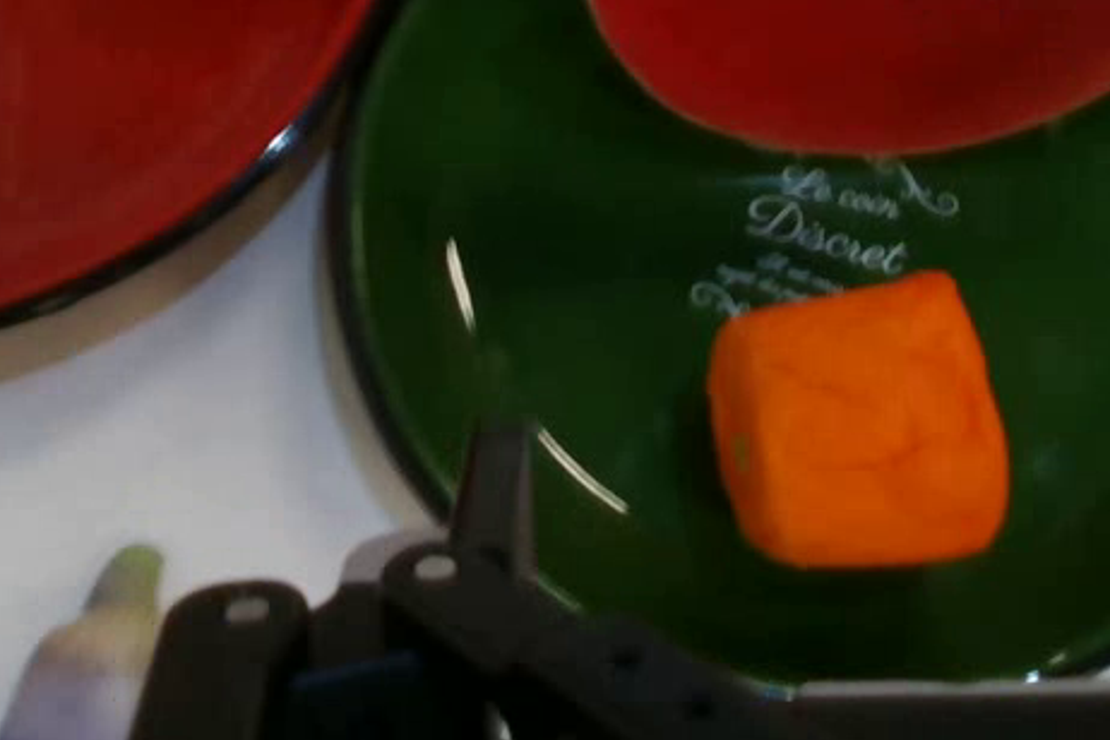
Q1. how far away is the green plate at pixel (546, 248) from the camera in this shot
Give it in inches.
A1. It's 13.7 in away.

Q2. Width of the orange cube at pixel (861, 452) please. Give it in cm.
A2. It's about 5.9 cm across.

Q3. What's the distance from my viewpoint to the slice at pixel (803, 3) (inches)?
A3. The camera is 12.5 in from the slice at pixel (803, 3).

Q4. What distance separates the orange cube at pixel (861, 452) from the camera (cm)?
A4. About 28.0 cm from the camera.

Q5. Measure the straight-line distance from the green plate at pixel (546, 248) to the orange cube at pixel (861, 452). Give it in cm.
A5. I get 10.0 cm.

